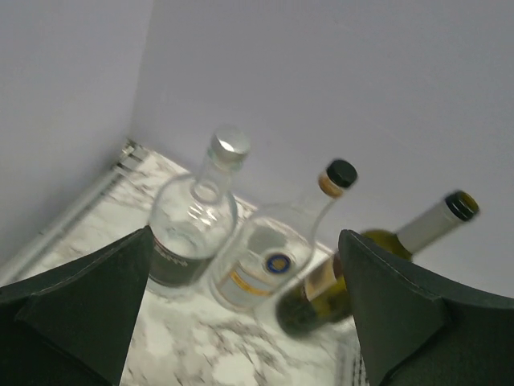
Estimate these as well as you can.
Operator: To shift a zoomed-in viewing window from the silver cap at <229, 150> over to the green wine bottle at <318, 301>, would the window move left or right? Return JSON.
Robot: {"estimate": "right"}
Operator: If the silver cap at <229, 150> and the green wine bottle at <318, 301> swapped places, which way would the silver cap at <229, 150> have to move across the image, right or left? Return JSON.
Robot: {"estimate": "right"}
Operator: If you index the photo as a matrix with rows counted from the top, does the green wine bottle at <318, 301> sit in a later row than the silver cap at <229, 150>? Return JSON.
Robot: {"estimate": "yes"}
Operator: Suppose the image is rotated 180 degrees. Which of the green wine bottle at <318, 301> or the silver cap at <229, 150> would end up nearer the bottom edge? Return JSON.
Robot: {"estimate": "the silver cap"}
